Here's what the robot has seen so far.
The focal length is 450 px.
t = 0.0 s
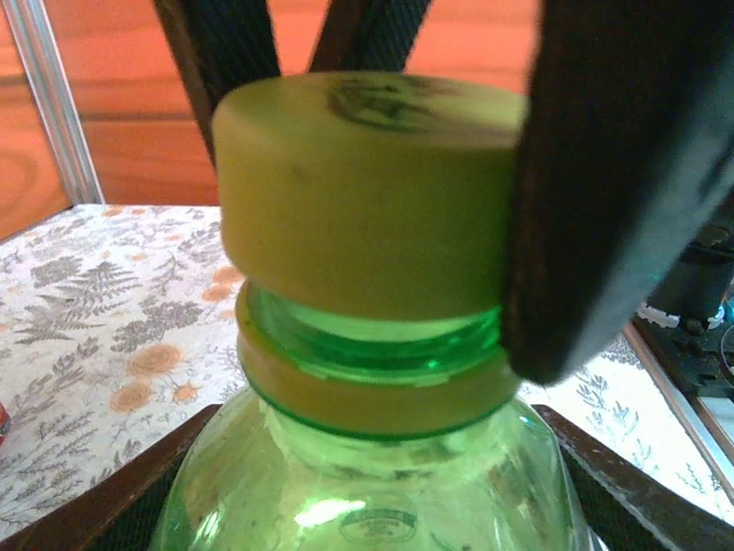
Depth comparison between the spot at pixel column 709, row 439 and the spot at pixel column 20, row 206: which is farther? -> spot at pixel column 20, row 206
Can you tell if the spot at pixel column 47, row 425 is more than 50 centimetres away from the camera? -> no
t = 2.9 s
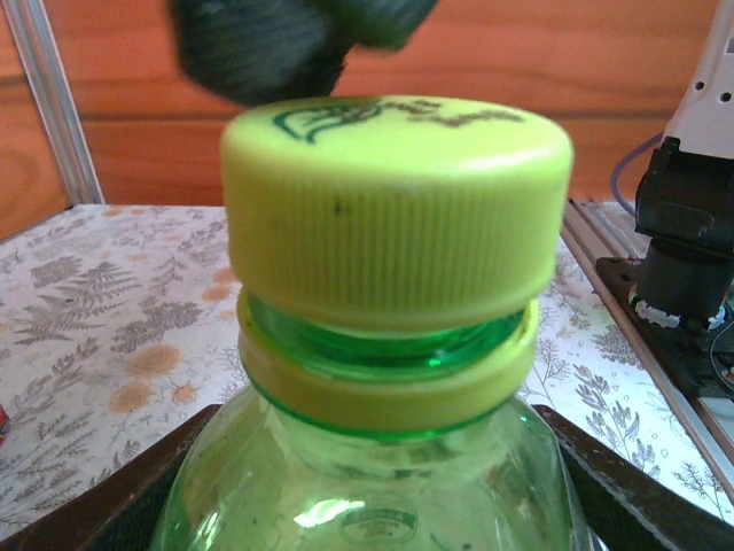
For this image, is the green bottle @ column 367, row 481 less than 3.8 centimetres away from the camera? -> no
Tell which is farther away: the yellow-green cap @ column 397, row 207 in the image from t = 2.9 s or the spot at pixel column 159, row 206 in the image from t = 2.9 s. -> spot at pixel column 159, row 206 in the image from t = 2.9 s
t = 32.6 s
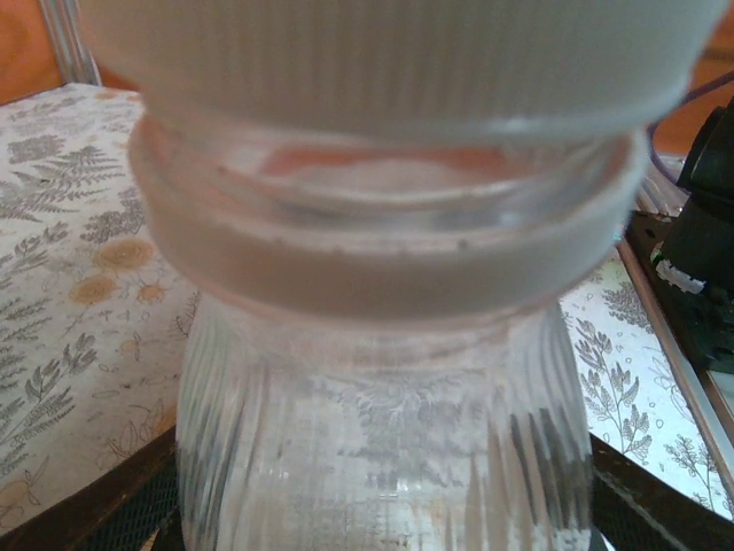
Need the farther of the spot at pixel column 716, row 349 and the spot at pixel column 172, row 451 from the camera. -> spot at pixel column 716, row 349
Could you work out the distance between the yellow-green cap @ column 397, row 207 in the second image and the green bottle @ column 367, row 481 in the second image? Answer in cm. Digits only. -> 4.5
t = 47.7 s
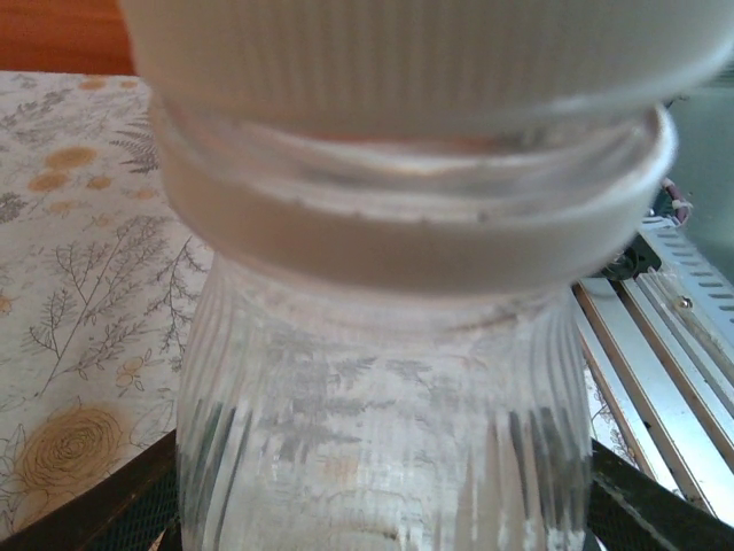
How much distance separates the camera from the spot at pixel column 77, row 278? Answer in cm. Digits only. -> 27.9
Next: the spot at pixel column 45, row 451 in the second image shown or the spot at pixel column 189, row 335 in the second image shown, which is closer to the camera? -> spot at pixel column 45, row 451 in the second image shown
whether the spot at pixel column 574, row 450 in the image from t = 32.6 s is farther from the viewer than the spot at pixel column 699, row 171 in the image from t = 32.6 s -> no
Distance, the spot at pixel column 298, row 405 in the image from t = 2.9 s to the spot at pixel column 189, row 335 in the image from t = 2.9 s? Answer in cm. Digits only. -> 35.1
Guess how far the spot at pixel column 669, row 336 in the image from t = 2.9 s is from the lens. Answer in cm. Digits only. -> 35.7
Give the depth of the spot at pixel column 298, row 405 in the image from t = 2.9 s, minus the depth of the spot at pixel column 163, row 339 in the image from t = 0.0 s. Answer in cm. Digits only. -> -31.6
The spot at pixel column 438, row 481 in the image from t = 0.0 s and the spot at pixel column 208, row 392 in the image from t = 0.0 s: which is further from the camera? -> spot at pixel column 208, row 392 in the image from t = 0.0 s
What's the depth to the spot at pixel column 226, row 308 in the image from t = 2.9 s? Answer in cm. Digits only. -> 42.5
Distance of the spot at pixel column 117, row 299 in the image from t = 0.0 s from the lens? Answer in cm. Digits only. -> 44.3
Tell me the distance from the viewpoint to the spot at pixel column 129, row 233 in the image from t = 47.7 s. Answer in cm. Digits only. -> 31.4
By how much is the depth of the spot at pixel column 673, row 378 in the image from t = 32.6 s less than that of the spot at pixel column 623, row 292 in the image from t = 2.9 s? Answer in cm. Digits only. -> 14.0
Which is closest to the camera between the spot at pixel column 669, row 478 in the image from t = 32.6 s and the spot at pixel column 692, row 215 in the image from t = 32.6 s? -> spot at pixel column 669, row 478 in the image from t = 32.6 s
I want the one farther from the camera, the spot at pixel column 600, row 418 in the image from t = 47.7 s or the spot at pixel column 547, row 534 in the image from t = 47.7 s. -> spot at pixel column 600, row 418 in the image from t = 47.7 s
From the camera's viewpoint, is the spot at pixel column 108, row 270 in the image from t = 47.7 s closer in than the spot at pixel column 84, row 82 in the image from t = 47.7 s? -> yes
